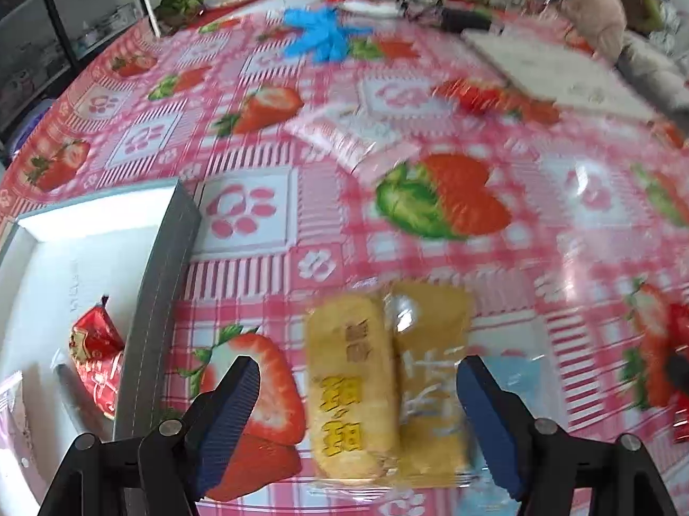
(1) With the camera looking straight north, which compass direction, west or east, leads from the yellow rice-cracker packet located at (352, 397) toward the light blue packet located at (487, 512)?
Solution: East
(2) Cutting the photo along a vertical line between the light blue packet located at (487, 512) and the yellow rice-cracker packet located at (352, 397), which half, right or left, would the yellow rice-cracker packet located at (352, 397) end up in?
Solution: Left
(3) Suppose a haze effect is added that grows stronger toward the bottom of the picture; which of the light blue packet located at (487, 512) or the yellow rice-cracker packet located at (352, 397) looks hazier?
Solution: The light blue packet
